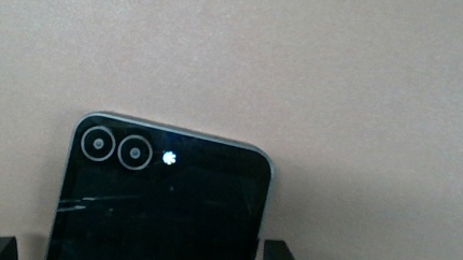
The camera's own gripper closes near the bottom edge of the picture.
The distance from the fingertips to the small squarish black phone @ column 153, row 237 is 1.4 cm.
